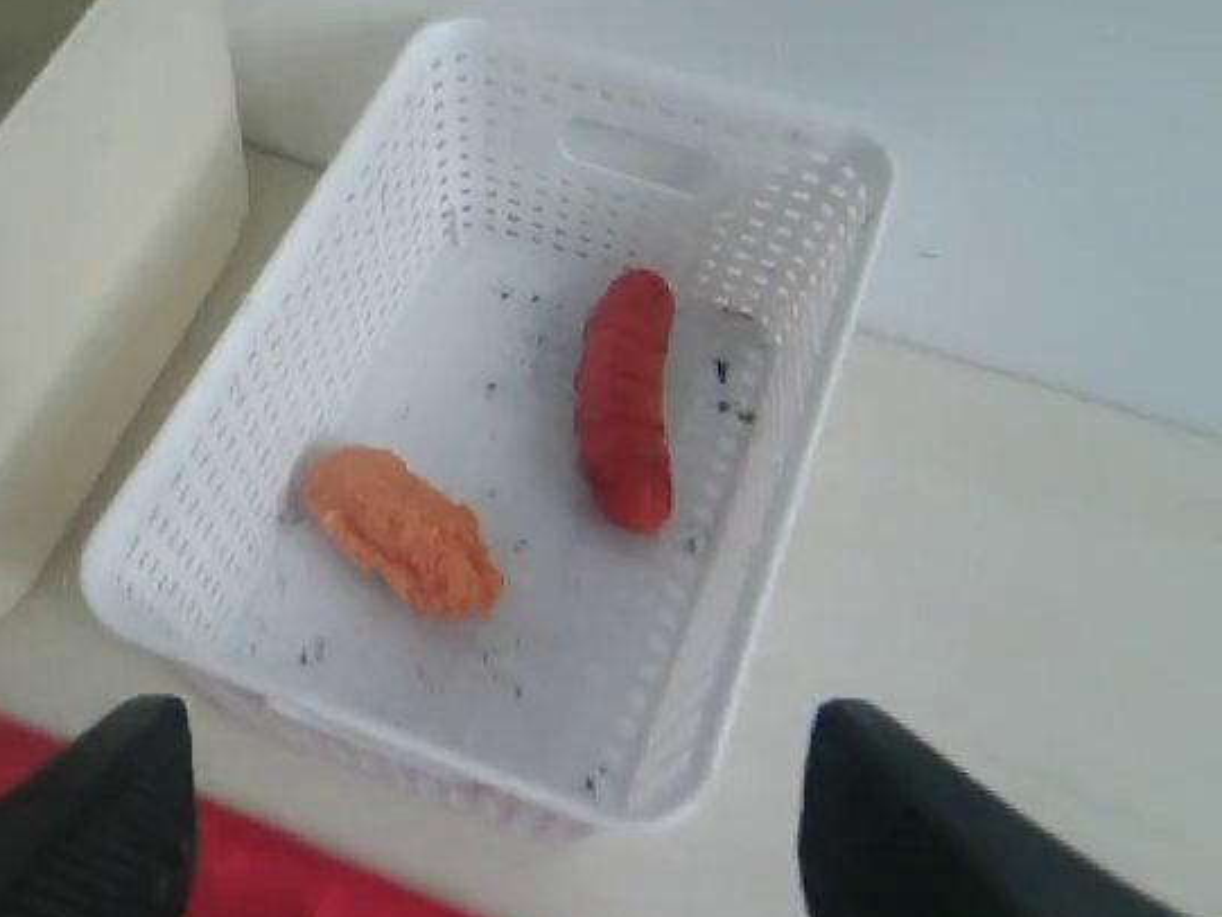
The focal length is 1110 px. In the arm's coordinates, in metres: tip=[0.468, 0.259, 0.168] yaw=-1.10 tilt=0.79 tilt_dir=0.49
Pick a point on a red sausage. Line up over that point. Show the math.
Red sausage: at (626, 333)
Where the gripper would land: (494, 905)
Error right in the picture ≈ 0.040 m
Error up in the picture ≈ 0.171 m
Picture right, in the arm's axes = (cos(yaw), sin(yaw)) = (cos(-1.10), sin(-1.10)) = (0.454, -0.891)
Picture up, in the arm's axes = (-sin(yaw), cos(yaw)) = (0.891, 0.454)
Move = error right · picture right + error up · picture up = 0.040 · (0.454, -0.891) + 0.171 · (0.891, 0.454) = (0.171, 0.042) m
Target = tip + move = (0.468, 0.259) + (0.171, 0.042) = (0.639, 0.301) m
Length of the move = √(0.171² + 0.042²) = 0.176 m
Lined up already (within 0.02 m)? 0.176 ≥ 0.02, so no
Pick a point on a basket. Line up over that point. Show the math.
Basket: at (516, 168)
Where the gripper would land: (494, 905)
Error right in the picture ≈ 0.003 m
Error up in the picture ≈ 0.227 m
Picture right, in the arm's axes = (cos(yaw), sin(yaw)) = (cos(-1.10), sin(-1.10)) = (0.454, -0.891)
Picture up, in the arm's axes = (-sin(yaw), cos(yaw)) = (0.891, 0.454)
Move = error right · picture right + error up · picture up = 0.003 · (0.454, -0.891) + 0.227 · (0.891, 0.454) = (0.204, 0.100) m
Target = tip + move = (0.468, 0.259) + (0.204, 0.100) = (0.672, 0.359) m
Length of the move = √(0.204² + 0.100²) = 0.227 m
Lined up already (within 0.02 m)? 0.227 ≥ 0.02, so no
